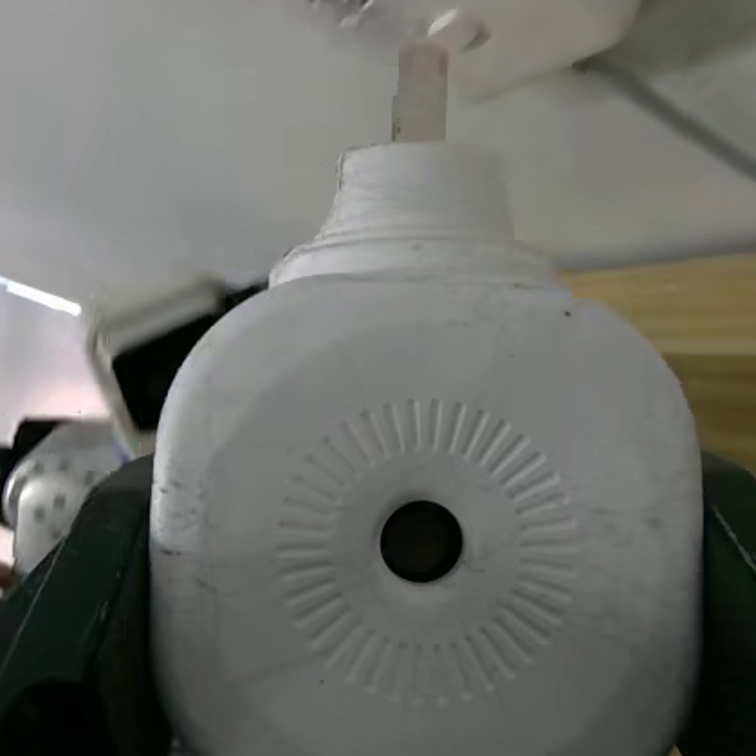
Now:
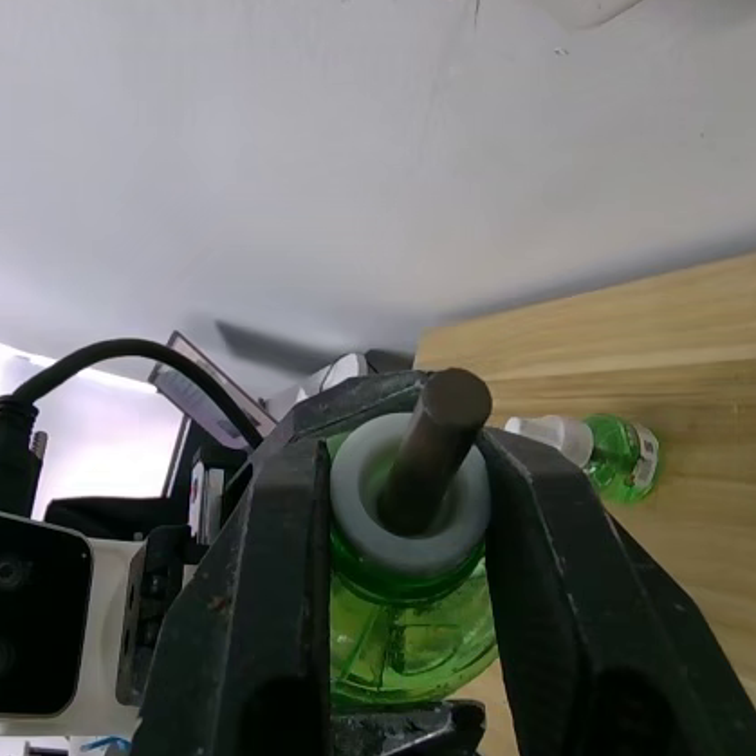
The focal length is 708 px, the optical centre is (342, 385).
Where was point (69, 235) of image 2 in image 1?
[56, 181]
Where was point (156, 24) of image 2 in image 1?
[148, 36]
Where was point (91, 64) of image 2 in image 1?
[91, 55]
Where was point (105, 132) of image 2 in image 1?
[98, 105]
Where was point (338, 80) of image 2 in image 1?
[295, 97]
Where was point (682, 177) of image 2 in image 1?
[567, 203]
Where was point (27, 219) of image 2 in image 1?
[18, 163]
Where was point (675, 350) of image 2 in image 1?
hidden
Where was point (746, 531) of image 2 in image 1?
hidden
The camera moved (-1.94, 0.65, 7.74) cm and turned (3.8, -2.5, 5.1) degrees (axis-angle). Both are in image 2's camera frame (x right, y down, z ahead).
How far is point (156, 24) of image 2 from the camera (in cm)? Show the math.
In image 1: (148, 36)
Lens distortion: small
Corrected for the turn = (148, 36) rotated by (-3.8, 2.5, -5.1) degrees = (159, 112)
Disparity in y = 112 - 24 = 88 px
Pixels from centre = 112 - 385 = -273 px
Depth = (focal length * move down - pixels from centre * move ahead) / disparity = (708 * 0.65 - (-273) * 7.74) / 88 = (460.2 - (-2113.02)) / 88 = 2573.22 / 88 = 29.2 cm
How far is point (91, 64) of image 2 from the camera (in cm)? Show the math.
In image 1: (91, 55)
Lens distortion: small
Corrected for the turn = (91, 55) rotated by (-3.8, 2.5, -5.1) degrees = (106, 136)
Disparity in y = 136 - 64 = 72 px
Pixels from centre = 136 - 385 = -249 px
Depth = (focal length * move down - pixels from centre * move ahead) / disparity = (708 * 0.65 - (-249) * 7.74) / 72 = (460.2 - (-1927.26)) / 72 = 2387.46 / 72 = 33.2 cm
